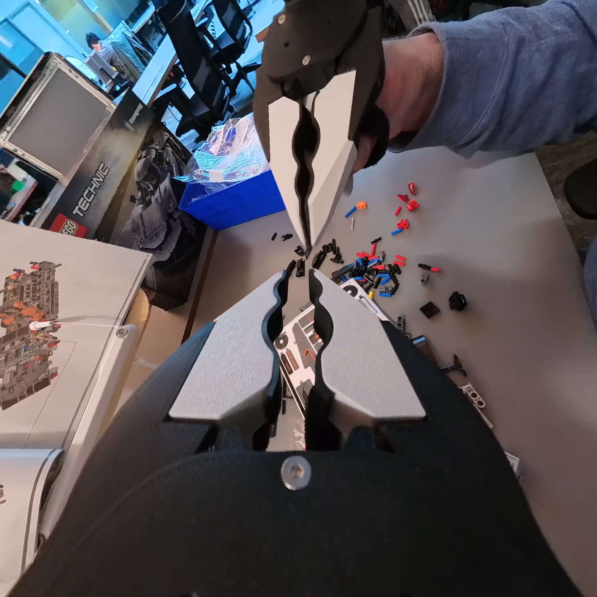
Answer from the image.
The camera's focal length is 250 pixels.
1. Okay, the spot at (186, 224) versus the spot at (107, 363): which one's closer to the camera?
spot at (107, 363)
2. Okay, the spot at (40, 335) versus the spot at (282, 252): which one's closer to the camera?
spot at (40, 335)
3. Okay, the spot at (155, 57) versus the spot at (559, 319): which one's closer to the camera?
spot at (559, 319)
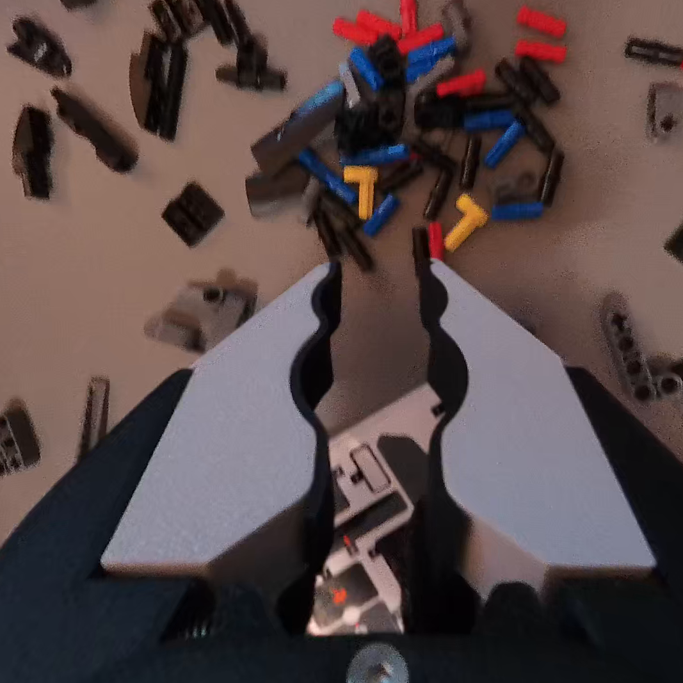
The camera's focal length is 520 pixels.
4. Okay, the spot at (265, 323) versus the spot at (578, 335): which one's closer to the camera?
spot at (265, 323)
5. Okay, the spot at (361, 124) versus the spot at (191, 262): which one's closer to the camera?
spot at (361, 124)
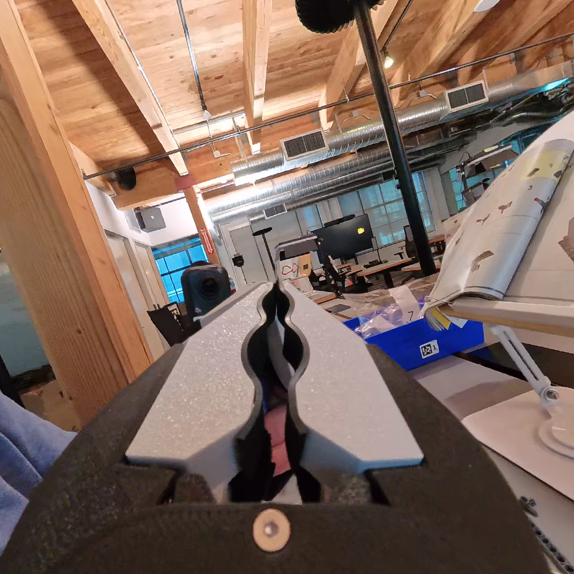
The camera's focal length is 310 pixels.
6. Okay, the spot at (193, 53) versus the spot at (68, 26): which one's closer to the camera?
spot at (68, 26)
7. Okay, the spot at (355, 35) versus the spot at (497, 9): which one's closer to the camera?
spot at (355, 35)
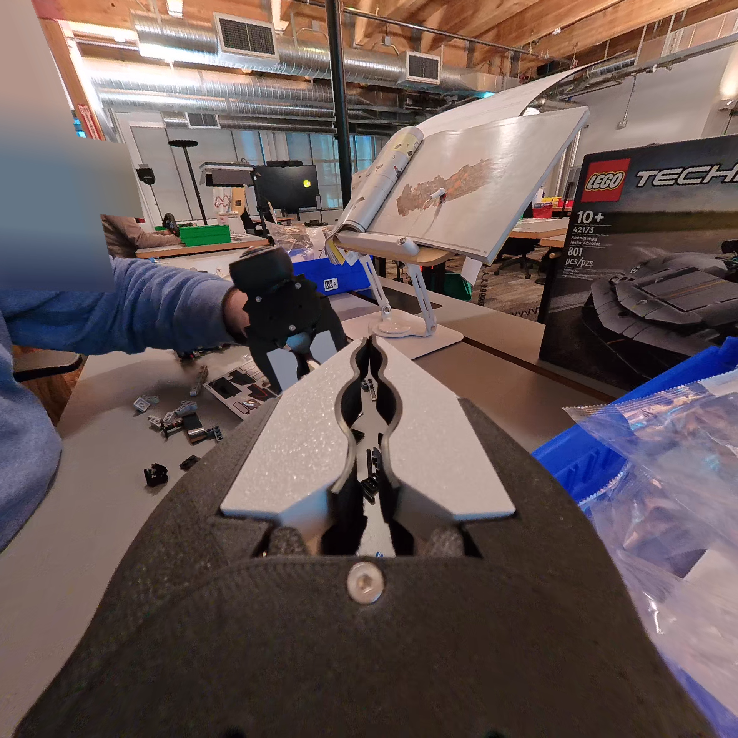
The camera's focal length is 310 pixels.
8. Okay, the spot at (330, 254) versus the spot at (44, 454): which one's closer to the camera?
spot at (44, 454)
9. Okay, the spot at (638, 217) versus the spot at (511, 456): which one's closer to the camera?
spot at (511, 456)
